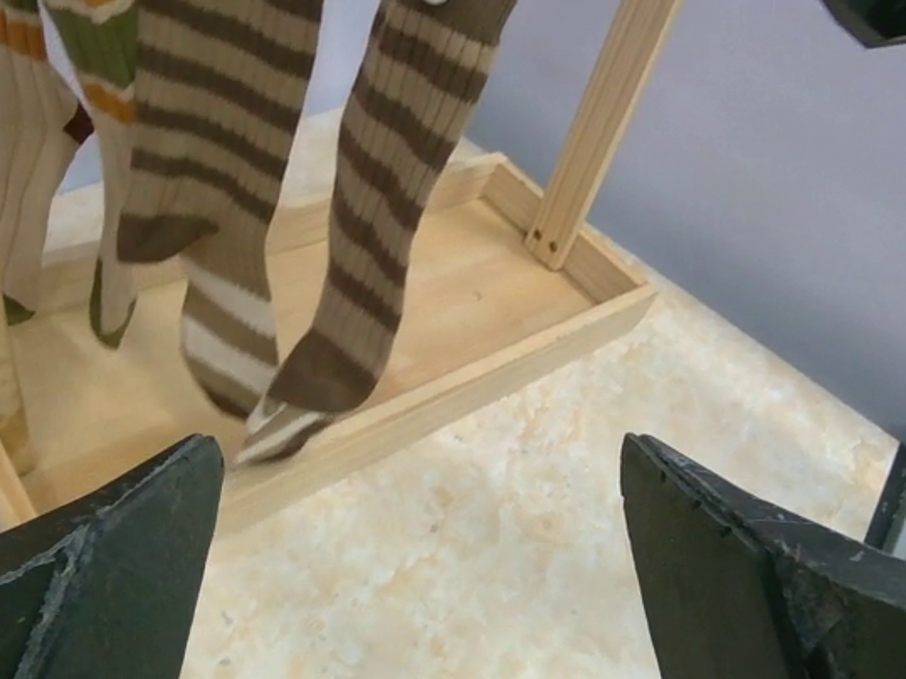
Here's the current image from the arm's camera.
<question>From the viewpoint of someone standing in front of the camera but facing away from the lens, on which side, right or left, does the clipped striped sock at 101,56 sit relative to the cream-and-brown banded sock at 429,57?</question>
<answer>left</answer>
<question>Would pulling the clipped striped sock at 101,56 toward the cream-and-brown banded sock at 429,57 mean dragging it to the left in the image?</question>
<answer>no</answer>
